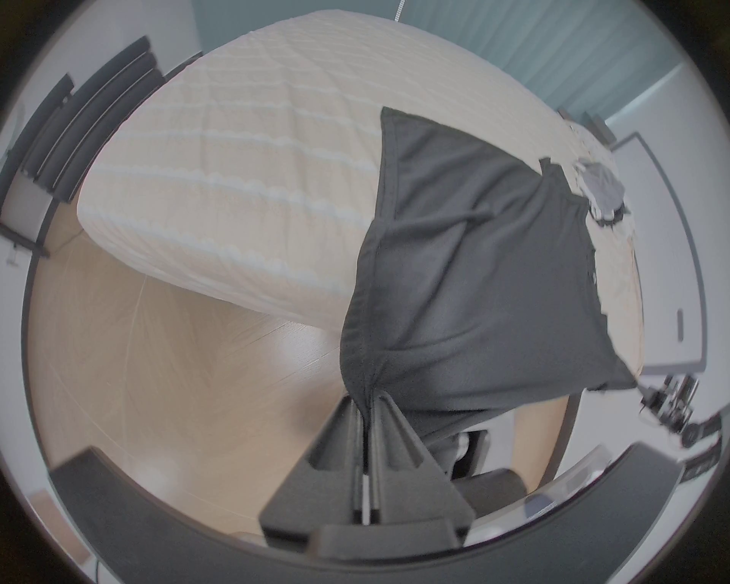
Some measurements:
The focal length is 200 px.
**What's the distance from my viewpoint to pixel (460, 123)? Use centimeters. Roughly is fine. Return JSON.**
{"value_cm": 28}

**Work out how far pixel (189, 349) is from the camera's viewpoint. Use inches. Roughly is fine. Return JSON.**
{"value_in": 20}

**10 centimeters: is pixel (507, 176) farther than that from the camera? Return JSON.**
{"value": true}

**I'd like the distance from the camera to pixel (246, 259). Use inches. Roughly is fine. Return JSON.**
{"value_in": 7}

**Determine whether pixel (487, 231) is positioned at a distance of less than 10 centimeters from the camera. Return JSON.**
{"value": false}

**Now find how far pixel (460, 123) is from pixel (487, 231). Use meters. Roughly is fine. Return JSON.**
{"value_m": 0.25}

